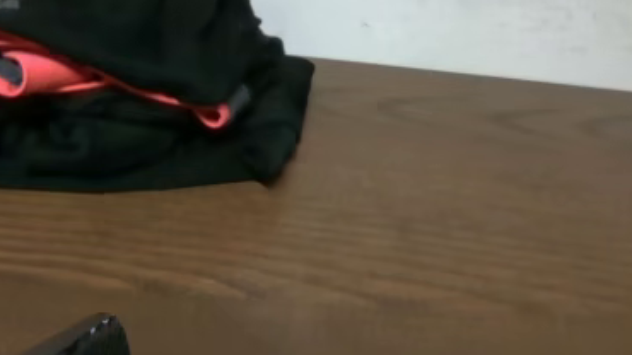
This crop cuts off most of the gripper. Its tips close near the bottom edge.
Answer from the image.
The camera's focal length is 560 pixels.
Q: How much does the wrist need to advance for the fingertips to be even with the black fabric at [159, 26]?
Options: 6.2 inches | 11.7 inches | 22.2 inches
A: 11.7 inches
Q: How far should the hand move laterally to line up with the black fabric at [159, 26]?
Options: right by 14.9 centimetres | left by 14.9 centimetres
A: left by 14.9 centimetres
